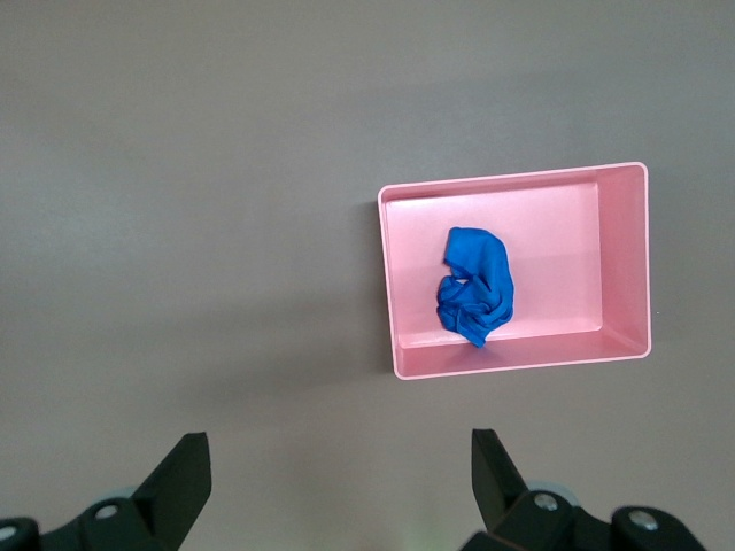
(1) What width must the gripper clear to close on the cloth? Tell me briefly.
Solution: It measures about 10.1 cm.
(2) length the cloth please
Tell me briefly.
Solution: Estimated 16.2 cm.
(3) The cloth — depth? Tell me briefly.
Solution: The camera is 62.3 cm from the cloth.
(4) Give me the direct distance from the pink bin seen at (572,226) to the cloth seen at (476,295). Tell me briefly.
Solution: Approximately 16.8 cm.
